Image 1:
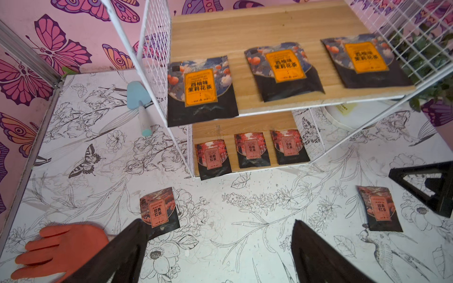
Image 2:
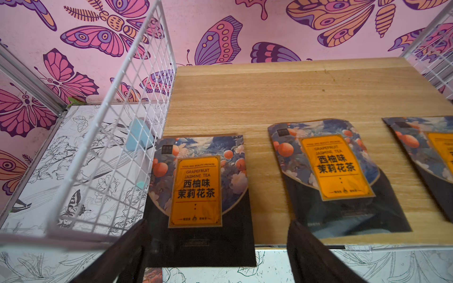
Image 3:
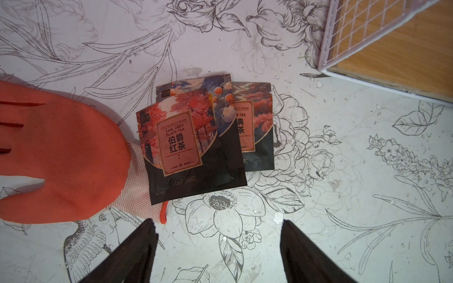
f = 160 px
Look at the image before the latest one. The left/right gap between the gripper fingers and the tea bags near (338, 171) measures 9.6 cm right.
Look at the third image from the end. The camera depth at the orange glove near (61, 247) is 32.4 cm.
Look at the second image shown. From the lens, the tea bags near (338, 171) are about 12.7 cm away.
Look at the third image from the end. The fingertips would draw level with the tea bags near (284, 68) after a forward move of 15.2 cm.
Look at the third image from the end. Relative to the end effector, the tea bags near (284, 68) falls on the right.
